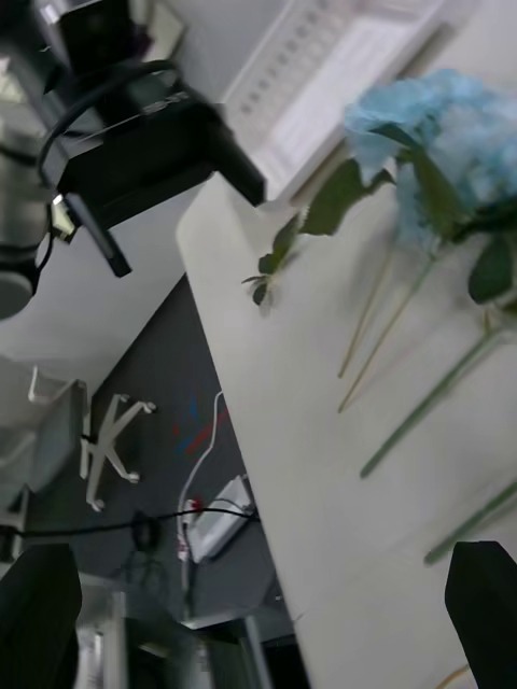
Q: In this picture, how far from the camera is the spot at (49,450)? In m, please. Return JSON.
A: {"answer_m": 2.06}
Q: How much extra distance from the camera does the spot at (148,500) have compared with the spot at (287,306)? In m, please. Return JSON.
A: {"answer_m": 1.42}
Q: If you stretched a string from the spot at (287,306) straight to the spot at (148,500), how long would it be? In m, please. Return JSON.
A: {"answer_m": 1.71}
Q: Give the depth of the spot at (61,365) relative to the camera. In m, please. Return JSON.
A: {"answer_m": 2.75}
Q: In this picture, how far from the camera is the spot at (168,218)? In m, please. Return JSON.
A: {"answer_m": 2.34}
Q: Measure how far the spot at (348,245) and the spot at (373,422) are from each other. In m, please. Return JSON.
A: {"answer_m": 0.23}
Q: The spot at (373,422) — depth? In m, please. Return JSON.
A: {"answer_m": 0.40}
